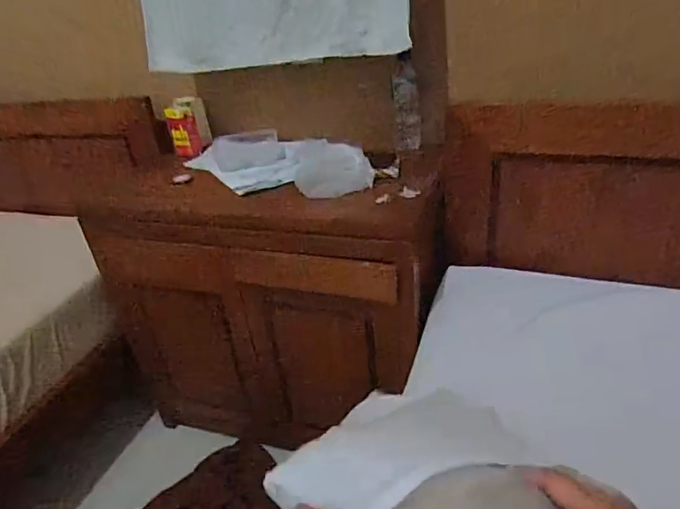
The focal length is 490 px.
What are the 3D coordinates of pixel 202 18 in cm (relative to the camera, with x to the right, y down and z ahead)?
(-29.1, -50.0, 103.7)

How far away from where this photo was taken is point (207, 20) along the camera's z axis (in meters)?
1.04

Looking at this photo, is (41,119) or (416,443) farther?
(41,119)

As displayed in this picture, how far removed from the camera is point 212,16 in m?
1.03

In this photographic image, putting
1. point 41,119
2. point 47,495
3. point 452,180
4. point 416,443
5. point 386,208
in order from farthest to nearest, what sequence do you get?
point 41,119, point 47,495, point 452,180, point 386,208, point 416,443

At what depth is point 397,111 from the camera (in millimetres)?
1145

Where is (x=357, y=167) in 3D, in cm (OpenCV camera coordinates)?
(3.5, -17.7, 99.3)

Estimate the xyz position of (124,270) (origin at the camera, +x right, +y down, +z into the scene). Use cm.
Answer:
(-54.7, 4.2, 123.9)

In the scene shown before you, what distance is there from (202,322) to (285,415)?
31.4cm

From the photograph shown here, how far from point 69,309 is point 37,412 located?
0.25 m

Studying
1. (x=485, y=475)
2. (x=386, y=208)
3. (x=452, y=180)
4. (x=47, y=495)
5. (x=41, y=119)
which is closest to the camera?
(x=485, y=475)

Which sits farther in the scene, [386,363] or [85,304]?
[85,304]

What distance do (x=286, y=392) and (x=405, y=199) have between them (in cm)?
55.7

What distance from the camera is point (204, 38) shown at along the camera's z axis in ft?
3.47

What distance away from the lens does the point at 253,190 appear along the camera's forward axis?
3.407 feet

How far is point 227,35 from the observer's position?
104.8cm

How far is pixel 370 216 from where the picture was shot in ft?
3.07

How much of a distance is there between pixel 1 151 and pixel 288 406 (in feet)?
3.43

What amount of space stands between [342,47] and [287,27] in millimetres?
122

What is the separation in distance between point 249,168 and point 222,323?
1.251 feet

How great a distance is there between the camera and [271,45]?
1046 millimetres

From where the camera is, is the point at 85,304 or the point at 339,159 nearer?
the point at 339,159

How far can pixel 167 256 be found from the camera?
115.8 centimetres
